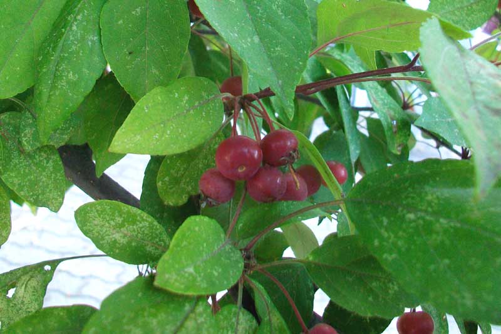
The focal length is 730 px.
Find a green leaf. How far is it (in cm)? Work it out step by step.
Pixel: (149, 311)
Opposite edges: (96, 313), (211, 314)
Apparent span = sqrt((211 - 96)^2 + (314 - 313)^2) = 115 px
True span: about 3.3 cm
Distance = focal length * true span / apparent span = 730 * 3.3 / 115 = 20.9 cm
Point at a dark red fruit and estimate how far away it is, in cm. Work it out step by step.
Pixel: (238, 158)
Opposite edges: (215, 161), (262, 153)
Apparent span = sqrt((262 - 215)^2 + (161 - 153)^2) = 48 px
True span: about 1.5 cm
Distance = focal length * true span / apparent span = 730 * 1.5 / 48 = 22.8 cm
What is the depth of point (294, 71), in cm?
21.4
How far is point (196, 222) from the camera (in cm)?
21.4
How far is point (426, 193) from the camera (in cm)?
21.0
